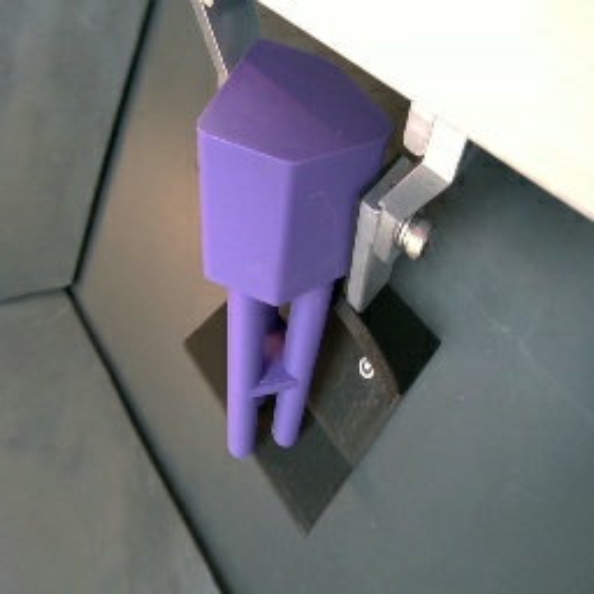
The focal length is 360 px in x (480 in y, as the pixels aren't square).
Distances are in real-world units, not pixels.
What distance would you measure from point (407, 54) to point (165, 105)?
0.850 ft

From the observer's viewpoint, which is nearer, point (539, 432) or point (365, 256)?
point (365, 256)

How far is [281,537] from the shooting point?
25.9 centimetres

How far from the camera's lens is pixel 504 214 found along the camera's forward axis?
0.171 metres

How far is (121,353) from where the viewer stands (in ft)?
1.141

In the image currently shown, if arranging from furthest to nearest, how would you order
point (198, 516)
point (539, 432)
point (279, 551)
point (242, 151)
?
point (198, 516)
point (279, 551)
point (539, 432)
point (242, 151)

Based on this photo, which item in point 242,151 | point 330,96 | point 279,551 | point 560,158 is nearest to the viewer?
point 560,158

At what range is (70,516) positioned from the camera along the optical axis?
1.002 feet

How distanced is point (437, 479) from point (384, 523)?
0.041m

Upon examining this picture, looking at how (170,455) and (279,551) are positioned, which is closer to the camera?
(279,551)

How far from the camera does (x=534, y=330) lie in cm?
16.8

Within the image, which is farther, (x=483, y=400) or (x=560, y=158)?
(x=483, y=400)

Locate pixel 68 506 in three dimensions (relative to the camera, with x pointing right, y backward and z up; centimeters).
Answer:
(-19.0, -30.8, -13.5)

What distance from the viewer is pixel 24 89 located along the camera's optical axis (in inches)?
11.75

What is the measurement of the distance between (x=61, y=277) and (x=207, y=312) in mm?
196

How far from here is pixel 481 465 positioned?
185 mm

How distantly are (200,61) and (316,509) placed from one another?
0.796 feet

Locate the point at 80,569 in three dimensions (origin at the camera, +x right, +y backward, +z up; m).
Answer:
(-0.171, -0.291, -0.166)

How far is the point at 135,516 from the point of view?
30.4cm

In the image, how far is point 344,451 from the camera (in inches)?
8.61

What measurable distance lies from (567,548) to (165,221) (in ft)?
0.980

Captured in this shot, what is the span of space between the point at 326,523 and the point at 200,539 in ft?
0.420

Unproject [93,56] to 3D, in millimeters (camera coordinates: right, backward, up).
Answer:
(-160, -293, 147)
